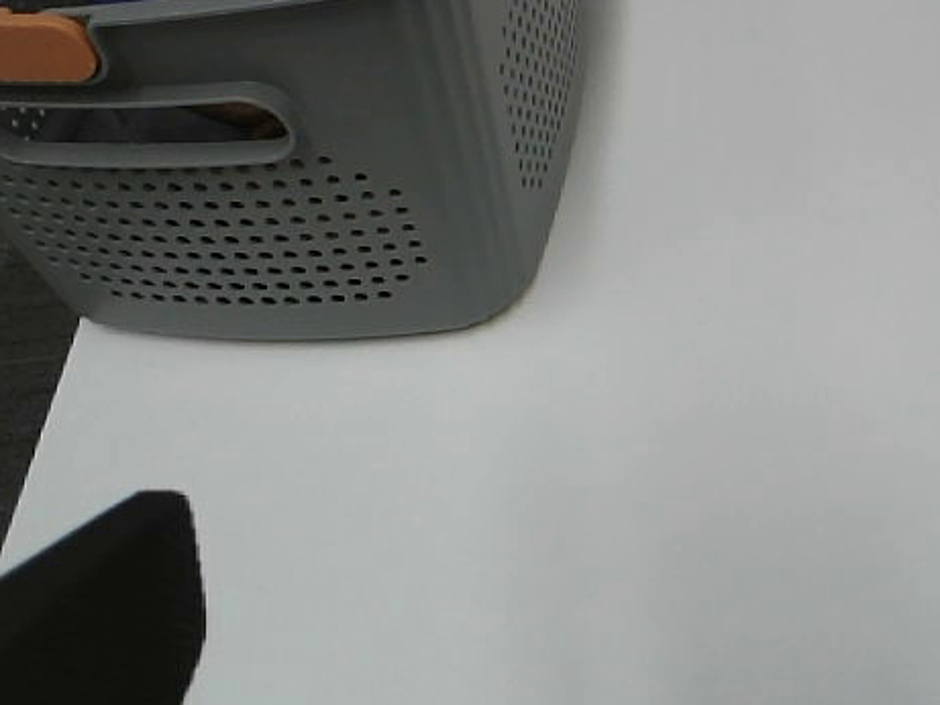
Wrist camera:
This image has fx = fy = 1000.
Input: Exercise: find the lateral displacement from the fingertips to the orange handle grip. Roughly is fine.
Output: 18 centimeters to the left
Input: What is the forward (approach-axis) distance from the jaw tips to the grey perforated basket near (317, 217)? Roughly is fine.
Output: 28 centimeters
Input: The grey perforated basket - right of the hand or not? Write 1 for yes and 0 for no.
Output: 0
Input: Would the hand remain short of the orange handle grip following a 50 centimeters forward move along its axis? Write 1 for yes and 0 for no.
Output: 0
